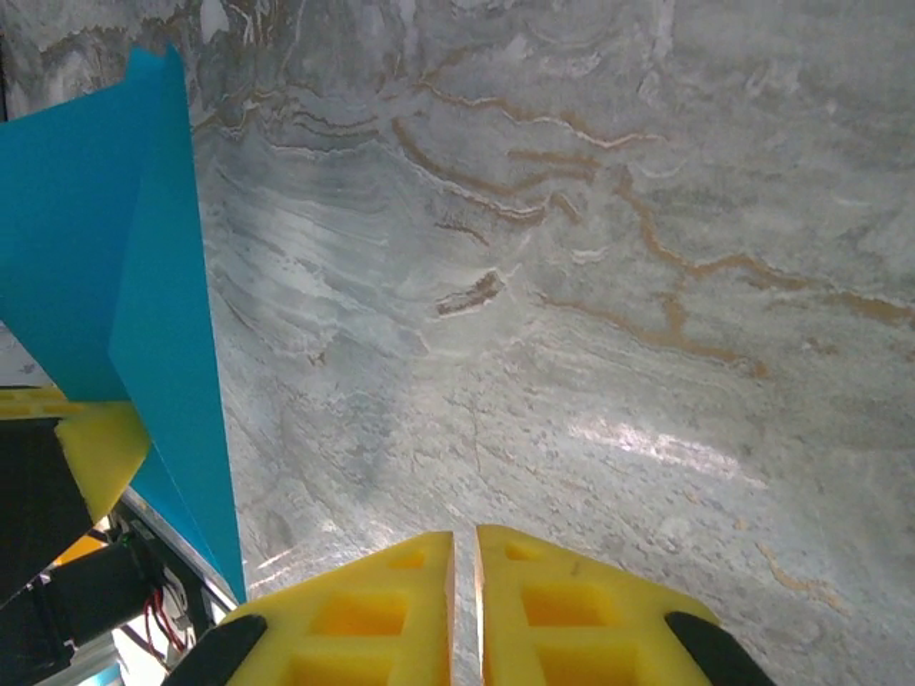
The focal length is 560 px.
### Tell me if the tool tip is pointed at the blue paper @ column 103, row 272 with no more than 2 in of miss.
No

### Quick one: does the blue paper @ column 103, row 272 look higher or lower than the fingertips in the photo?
Higher

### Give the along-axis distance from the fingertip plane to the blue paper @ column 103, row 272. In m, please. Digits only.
0.094

